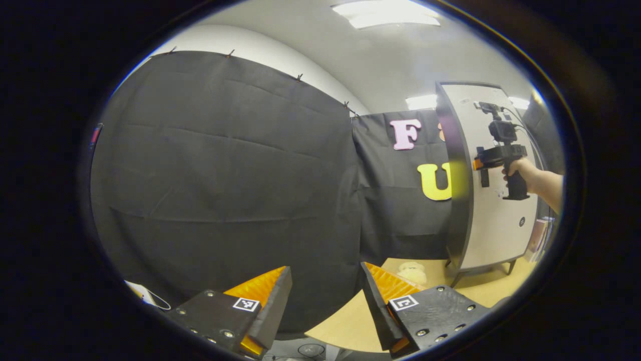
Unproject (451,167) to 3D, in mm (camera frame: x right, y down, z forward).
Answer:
(661, -85, 604)

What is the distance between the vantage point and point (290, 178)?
0.869 m

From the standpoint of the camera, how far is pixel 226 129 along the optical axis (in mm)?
606

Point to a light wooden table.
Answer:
[350,320]

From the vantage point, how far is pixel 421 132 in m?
1.215

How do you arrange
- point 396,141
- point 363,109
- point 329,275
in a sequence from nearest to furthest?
point 329,275
point 396,141
point 363,109

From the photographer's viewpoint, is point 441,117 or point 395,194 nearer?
point 441,117

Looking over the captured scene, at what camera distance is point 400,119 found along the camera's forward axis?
1.350m

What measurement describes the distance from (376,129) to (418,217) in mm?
1016

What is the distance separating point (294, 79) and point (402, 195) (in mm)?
1342

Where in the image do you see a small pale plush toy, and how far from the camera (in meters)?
(411, 271), 0.531 meters

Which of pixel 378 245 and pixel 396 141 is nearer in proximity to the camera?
pixel 378 245

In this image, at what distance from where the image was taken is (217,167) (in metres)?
0.570

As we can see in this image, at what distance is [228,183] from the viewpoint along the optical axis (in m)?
0.603

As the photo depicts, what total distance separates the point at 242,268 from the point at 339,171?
99.0 cm

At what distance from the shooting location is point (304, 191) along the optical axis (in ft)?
3.066

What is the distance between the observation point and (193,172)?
1.585 ft

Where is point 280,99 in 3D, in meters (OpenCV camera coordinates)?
(-0.253, -0.602, 0.870)

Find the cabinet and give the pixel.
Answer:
(496,215)

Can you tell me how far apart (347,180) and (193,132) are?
1.118 meters
